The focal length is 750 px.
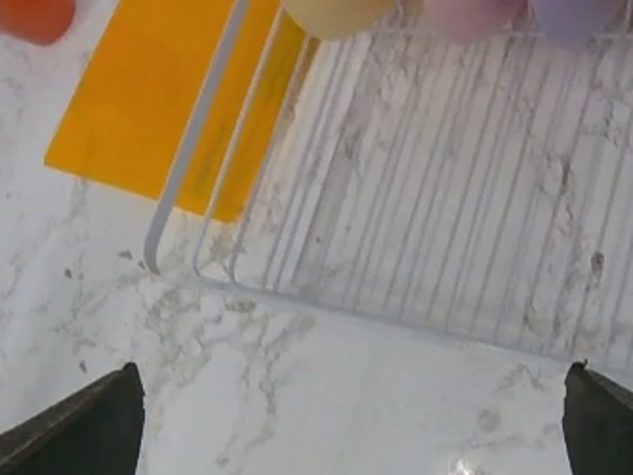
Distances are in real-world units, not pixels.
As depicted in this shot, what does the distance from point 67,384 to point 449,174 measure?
333mm

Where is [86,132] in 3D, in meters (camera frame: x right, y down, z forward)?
(-0.200, -0.091, 0.670)

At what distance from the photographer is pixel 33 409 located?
23.25 inches

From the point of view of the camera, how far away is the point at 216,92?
0.60 metres

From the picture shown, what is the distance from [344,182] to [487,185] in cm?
10.2

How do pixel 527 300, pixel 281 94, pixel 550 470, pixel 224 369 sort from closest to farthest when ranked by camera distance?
pixel 550 470 < pixel 527 300 < pixel 224 369 < pixel 281 94

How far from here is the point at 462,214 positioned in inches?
18.16

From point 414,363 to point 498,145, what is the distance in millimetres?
145

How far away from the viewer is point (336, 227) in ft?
1.66

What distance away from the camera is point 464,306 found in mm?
440

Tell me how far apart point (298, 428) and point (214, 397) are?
0.234 ft

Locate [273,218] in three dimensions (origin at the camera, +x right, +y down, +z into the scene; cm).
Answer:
(-3.0, -1.3, 53.5)

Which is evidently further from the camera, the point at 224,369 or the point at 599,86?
the point at 224,369

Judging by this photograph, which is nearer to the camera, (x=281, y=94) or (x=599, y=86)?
(x=599, y=86)

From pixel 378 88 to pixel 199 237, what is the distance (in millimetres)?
164

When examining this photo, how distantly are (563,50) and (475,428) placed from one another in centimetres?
23.9

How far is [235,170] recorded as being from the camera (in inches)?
22.05

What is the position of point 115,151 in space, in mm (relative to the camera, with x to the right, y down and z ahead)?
(-168, -71, 642)

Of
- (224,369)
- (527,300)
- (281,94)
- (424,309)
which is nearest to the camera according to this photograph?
(527,300)

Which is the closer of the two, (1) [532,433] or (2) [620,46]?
(1) [532,433]

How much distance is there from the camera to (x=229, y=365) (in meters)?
0.51

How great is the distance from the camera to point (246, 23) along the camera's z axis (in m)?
0.61

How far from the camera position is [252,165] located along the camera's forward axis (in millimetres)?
553
